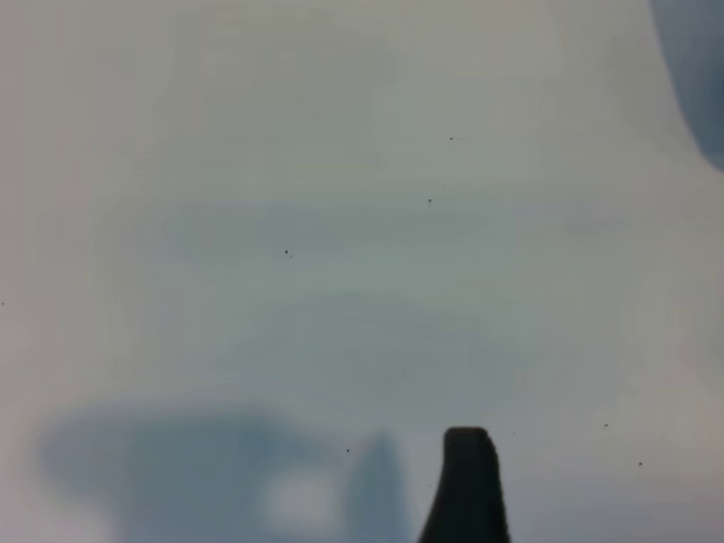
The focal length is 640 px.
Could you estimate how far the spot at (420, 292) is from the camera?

33.2cm, roughly.

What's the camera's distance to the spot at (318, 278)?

I'd estimate 33.6cm.

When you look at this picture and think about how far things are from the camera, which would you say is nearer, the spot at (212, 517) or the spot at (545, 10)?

The spot at (212, 517) is closest.

